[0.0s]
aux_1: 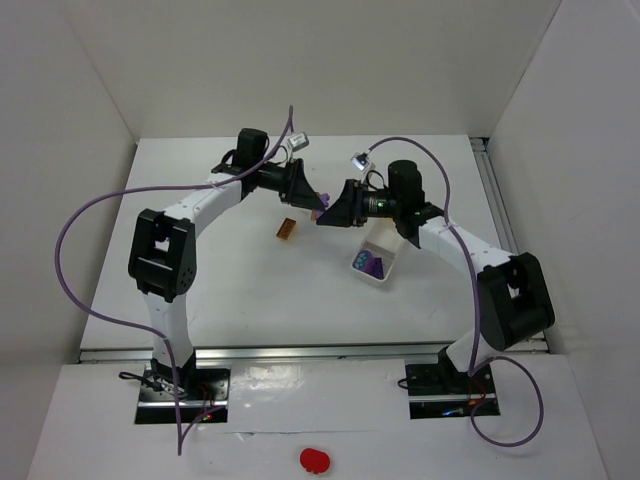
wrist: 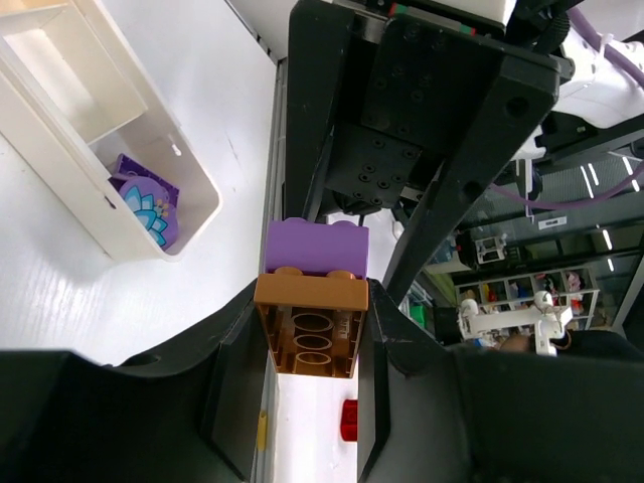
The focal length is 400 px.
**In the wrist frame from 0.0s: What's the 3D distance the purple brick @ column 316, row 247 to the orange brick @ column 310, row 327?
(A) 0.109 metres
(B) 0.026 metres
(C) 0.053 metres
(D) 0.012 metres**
B

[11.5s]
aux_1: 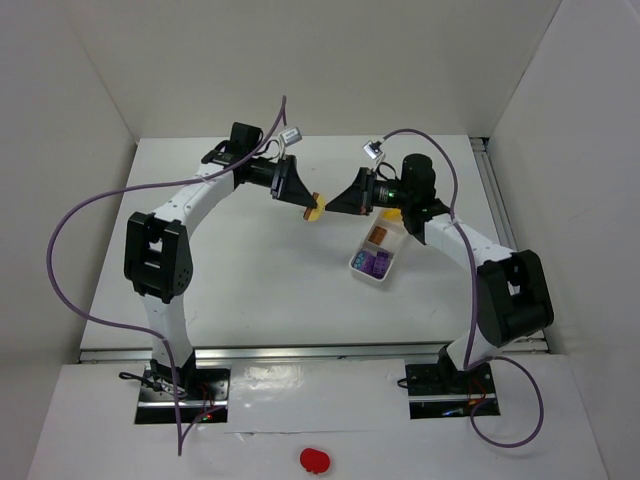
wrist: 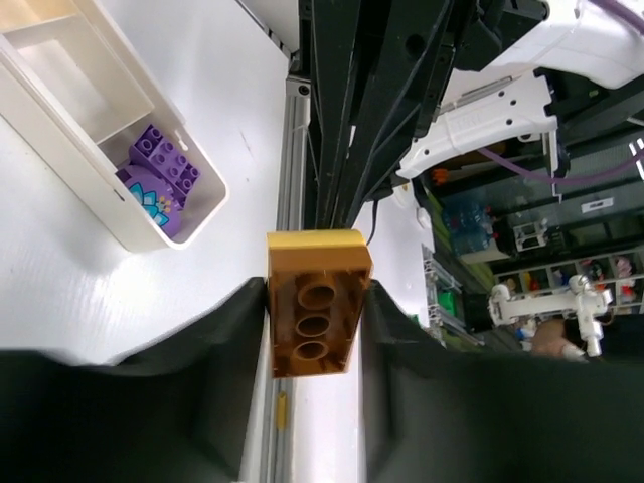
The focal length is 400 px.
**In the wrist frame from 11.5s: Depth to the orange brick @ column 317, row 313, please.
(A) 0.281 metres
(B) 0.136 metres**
B

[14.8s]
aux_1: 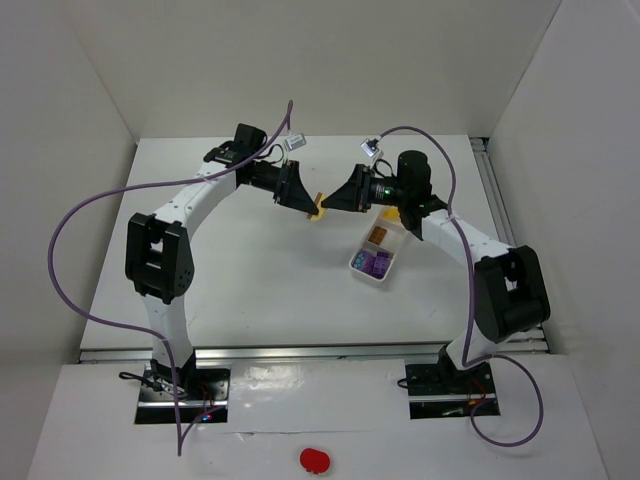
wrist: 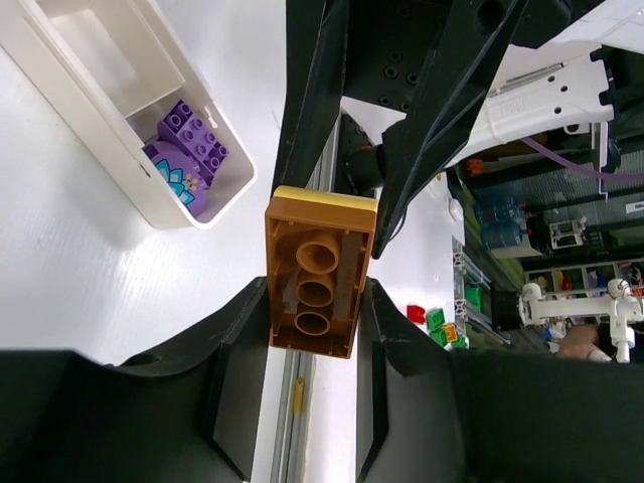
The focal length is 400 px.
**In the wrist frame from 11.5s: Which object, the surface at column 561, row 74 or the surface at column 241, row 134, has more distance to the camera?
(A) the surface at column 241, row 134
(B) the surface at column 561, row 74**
A

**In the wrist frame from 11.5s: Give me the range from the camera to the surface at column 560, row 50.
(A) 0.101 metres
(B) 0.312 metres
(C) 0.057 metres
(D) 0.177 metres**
B

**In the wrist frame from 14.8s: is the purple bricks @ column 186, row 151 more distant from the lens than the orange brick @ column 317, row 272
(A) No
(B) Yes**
B

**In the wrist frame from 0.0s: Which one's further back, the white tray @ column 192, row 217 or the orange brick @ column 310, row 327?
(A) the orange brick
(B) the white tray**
B

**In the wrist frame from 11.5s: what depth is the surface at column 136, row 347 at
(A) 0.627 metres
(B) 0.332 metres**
B

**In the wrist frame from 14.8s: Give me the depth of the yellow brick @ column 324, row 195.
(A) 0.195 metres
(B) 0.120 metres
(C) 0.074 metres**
B

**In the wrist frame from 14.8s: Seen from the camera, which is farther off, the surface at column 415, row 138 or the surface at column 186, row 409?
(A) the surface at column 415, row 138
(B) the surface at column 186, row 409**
A

